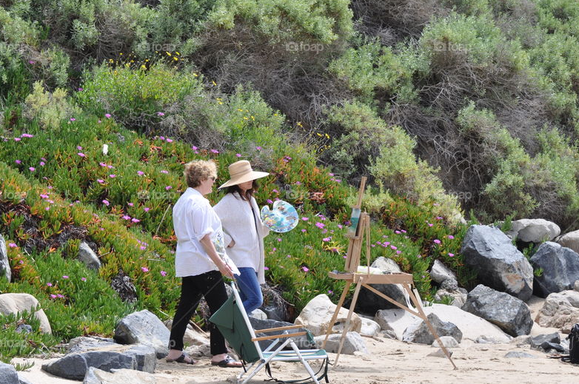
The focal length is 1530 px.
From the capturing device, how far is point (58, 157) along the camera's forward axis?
19.1 meters

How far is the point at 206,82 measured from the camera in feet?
83.5

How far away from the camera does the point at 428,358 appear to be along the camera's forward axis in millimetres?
15262

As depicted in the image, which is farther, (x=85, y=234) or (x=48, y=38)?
(x=48, y=38)

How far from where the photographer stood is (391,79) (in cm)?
2843

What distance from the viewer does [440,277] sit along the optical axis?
21.7 metres

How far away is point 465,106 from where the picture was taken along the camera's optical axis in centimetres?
2922

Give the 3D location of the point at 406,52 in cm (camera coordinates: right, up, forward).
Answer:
(228, 272, 2999)

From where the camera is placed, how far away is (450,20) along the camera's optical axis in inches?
1264

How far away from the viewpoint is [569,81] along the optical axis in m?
33.4

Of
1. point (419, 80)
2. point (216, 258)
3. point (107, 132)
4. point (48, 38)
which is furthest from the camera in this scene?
point (419, 80)

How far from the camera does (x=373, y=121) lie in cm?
2609

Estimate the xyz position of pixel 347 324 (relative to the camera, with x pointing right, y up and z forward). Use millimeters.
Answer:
(514, -1173, 13534)

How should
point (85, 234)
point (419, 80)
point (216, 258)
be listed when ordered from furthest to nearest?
point (419, 80) → point (85, 234) → point (216, 258)

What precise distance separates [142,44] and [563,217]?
8856 mm

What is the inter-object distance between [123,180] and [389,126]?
9.72 metres

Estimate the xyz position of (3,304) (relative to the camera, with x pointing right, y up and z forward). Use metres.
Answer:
(-2.46, -0.97, 13.17)

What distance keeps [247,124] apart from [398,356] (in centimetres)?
884

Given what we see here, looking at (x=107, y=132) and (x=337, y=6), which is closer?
(x=107, y=132)

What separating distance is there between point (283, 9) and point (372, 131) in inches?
115

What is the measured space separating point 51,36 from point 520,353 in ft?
38.4

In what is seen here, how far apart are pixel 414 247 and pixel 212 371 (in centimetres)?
931

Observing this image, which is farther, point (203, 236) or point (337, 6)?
point (337, 6)
